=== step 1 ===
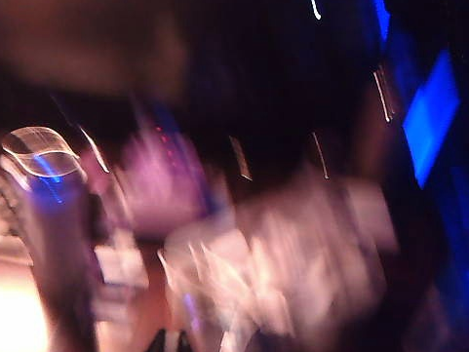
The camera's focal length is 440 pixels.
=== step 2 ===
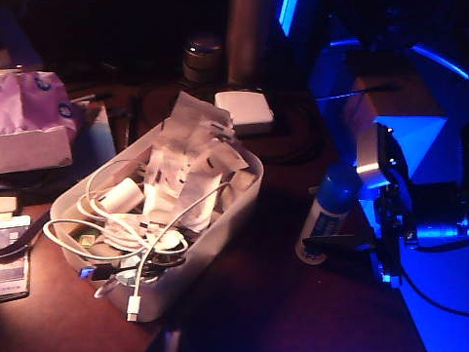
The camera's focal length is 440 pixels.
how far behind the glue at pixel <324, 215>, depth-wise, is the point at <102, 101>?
roughly 22.2 cm

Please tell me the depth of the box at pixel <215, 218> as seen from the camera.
roughly 49.6 cm

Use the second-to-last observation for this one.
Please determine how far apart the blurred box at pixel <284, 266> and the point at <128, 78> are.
roughly 43.6 cm

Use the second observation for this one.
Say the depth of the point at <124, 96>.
roughly 71.0 cm

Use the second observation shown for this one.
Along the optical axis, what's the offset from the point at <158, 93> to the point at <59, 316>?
roughly -24.1 cm

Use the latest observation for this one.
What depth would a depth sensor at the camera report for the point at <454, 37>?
roughly 216.6 cm

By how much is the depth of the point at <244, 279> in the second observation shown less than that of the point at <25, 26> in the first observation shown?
17.9 cm

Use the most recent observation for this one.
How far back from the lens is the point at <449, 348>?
roughly 132.0 cm

